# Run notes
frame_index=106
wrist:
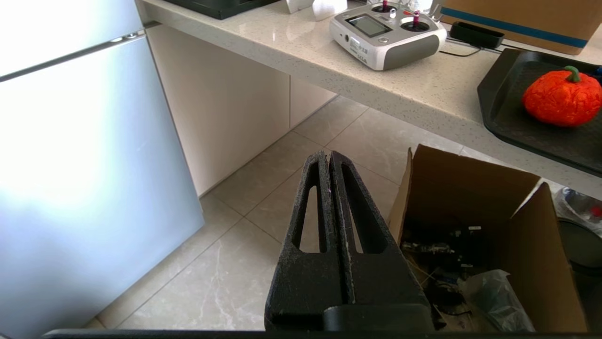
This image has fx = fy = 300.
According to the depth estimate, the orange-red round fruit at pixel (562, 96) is 38cm from the camera.
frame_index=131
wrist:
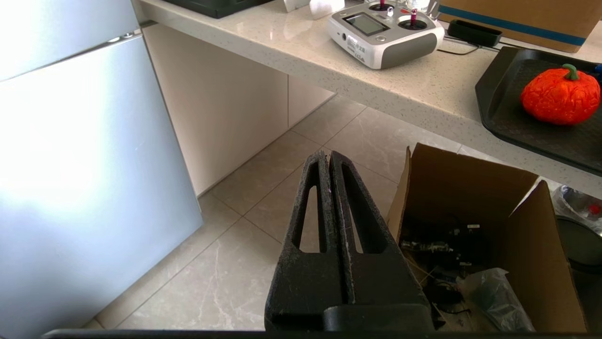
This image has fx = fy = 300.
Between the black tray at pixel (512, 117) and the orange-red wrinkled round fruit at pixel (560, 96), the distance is 5cm.
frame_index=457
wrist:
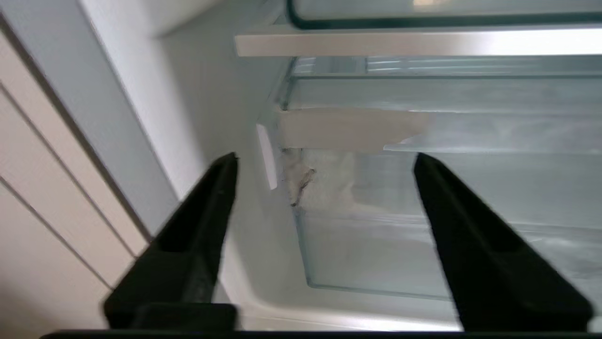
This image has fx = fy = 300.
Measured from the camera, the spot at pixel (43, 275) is 28cm away.
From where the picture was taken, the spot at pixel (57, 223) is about 22cm away.
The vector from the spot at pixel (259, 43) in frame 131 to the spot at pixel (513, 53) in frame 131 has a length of 42cm.
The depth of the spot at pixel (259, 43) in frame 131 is 55cm.
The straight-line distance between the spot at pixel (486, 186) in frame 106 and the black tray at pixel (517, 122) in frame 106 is 72cm.
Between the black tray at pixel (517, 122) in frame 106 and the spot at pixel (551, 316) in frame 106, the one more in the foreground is the black tray at pixel (517, 122) in frame 106.
